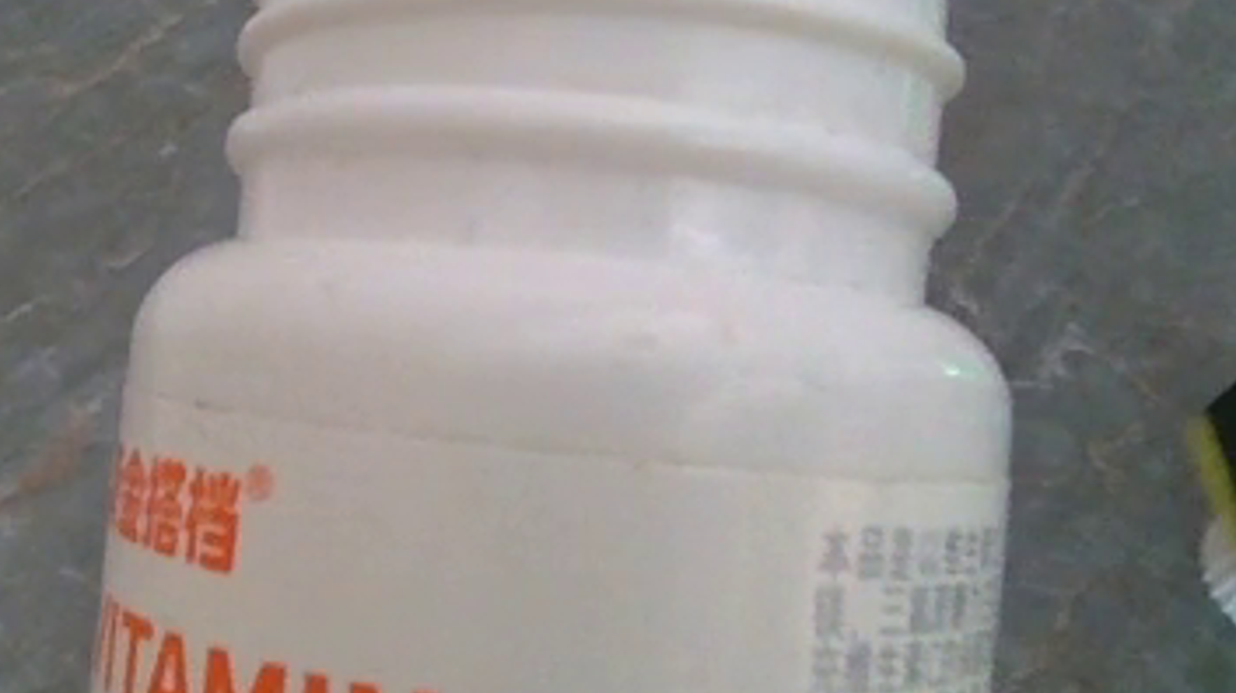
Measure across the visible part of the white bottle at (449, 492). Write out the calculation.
Actual size ≈ 4.2 cm
Opposite edges: (123, 462), (998, 545)
Size in pixels = √((998 - 123)² + (545 - 462)²) = 879 px
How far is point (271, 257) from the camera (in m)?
0.06
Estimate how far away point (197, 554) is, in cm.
6.0
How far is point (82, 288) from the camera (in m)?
0.37
